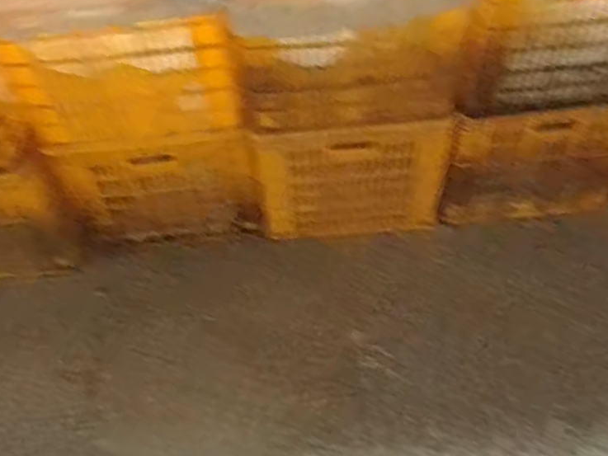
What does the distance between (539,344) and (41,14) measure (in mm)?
1325

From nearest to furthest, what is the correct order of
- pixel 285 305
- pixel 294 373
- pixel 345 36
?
1. pixel 345 36
2. pixel 294 373
3. pixel 285 305

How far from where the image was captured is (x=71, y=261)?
1.691 metres

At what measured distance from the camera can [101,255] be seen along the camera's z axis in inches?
66.33

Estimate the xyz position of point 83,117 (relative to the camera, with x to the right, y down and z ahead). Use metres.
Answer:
(-0.478, -0.241, 1.373)

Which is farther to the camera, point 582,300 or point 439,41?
point 582,300

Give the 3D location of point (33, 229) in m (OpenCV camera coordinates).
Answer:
(-0.701, 0.003, 1.652)

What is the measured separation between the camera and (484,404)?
4.775 ft

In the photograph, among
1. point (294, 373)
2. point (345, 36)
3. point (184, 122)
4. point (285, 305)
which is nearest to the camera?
point (345, 36)

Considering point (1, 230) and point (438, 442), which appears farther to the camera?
point (1, 230)

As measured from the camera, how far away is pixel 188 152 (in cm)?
146.5

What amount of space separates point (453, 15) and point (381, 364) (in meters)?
0.797

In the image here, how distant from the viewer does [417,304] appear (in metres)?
1.632

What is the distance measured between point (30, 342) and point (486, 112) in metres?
1.257

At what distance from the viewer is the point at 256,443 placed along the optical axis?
4.824ft

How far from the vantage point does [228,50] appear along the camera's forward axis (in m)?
1.237

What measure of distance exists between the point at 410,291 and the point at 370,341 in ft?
0.650

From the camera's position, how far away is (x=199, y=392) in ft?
5.109

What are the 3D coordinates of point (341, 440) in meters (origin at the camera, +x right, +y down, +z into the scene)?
(0.084, 0.469, 1.426)

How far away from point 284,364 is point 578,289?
797mm

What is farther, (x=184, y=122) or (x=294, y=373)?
(x=294, y=373)

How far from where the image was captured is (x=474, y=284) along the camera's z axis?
1681 millimetres

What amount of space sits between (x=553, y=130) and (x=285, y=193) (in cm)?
66.7
